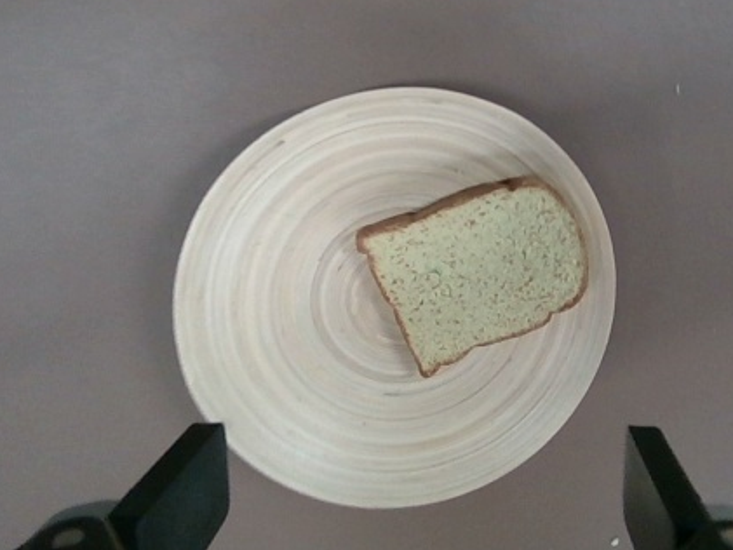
Width-wise, the plate located at (295,355) comes in at 306 mm.
The depth of the plate located at (295,355) is 473 mm.
